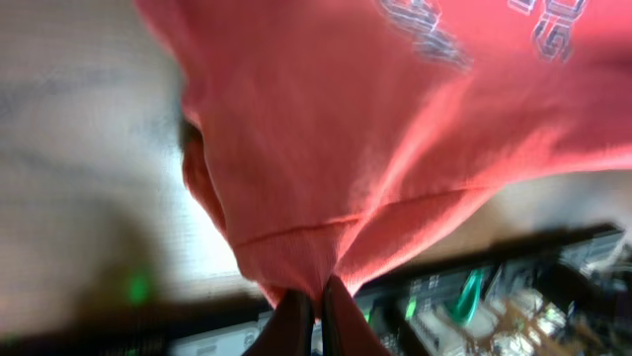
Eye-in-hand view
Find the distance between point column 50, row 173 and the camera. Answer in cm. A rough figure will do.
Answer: 18 centimeters
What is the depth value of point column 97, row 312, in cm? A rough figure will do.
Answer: 24 centimeters
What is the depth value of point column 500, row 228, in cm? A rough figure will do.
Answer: 40 centimeters
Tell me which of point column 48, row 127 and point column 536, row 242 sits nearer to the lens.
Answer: point column 48, row 127
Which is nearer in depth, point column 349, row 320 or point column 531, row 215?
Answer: point column 349, row 320
